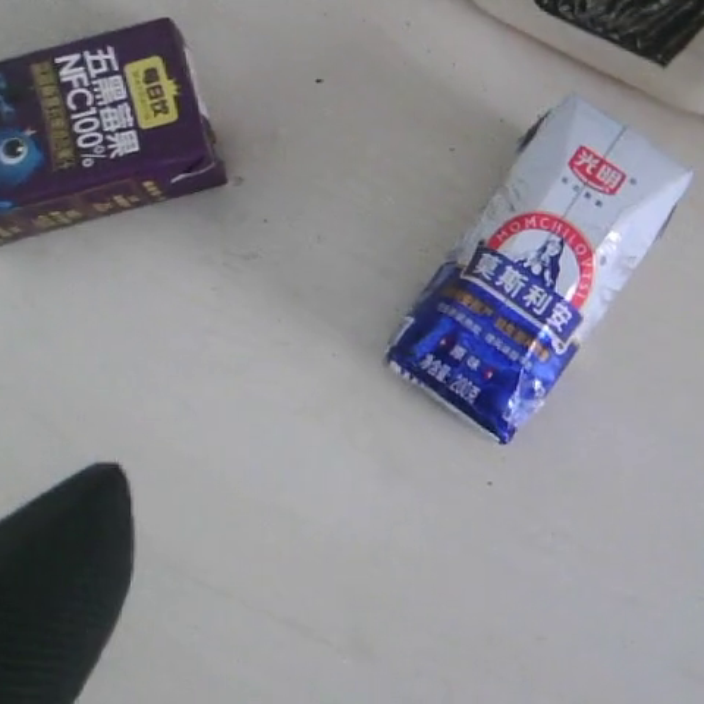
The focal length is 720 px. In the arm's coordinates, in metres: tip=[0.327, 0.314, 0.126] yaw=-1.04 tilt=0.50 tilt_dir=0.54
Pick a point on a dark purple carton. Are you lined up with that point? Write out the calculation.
Dark purple carton: pixel (90, 128)
Spot straight below the gripper: (427, 467)
Offset right in the image ~ -0.109 m
Offset up in the image ~ 0.107 m
Image right, in the arm's axes = (cos(yaw), sin(yaw)) = (cos(-1.04), sin(-1.04)) = (0.506, -0.862)
Image up, in the arm's axes = (-sin(yaw), cos(yaw)) = (0.862, 0.506)
Move = offset right * image right + offset up * image up = -0.109 * (0.506, -0.862) + 0.107 * (0.862, 0.506) = (0.037, 0.148) m
Target = tip + move = (0.327, 0.314) + (0.037, 0.148) = (0.364, 0.462) m
Length of the move = sqrt(0.037**2 + 0.148**2) = 0.153 m
Lined up (within 0.02 m)? 0.153 >= 0.02, so no
